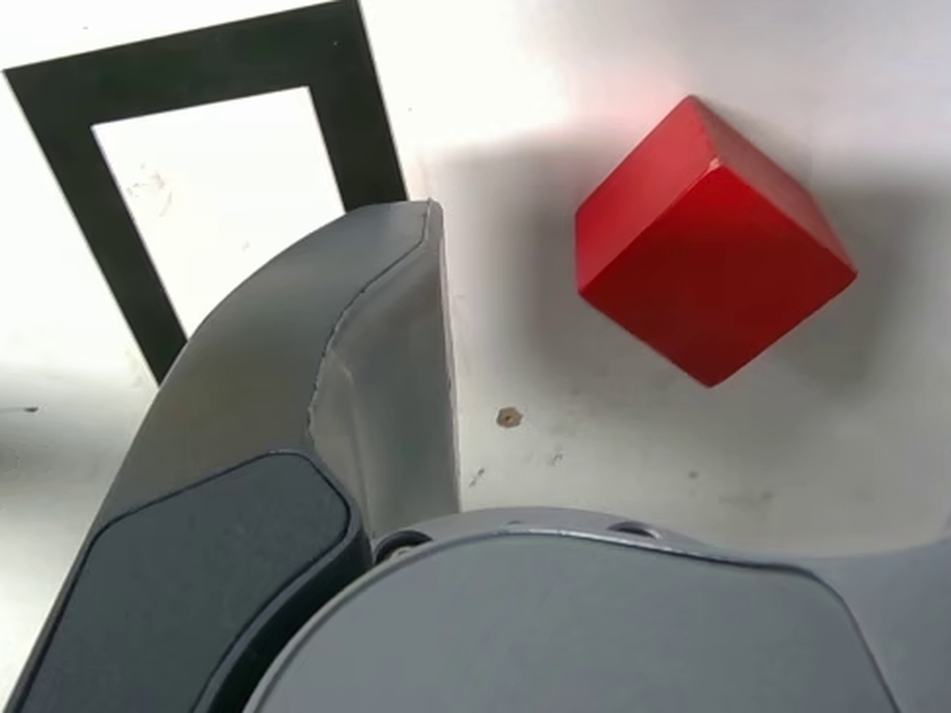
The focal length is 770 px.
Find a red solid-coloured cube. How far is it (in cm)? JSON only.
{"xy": [707, 251], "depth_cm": 15.2}
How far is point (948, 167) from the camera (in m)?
0.176
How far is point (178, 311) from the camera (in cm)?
23.0
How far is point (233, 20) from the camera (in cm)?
18.1
